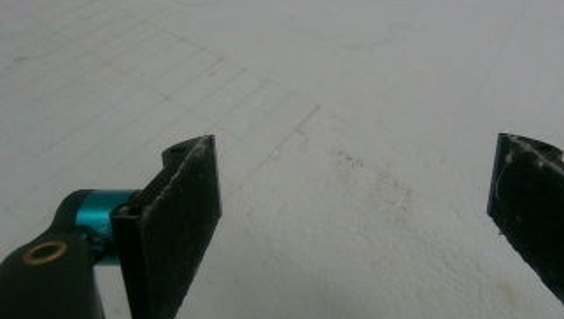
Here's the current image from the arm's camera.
1. Need the closer of pixel 141,25 and pixel 556,186 to the camera.
pixel 556,186
2. Need the closer of pixel 144,255 and pixel 265,21 to the camera.
pixel 144,255
3. Need the closer of pixel 21,200 and pixel 524,109 to the camera.
pixel 21,200
4. Let me know the depth of pixel 95,130. Answer in inches.
about 8.6in
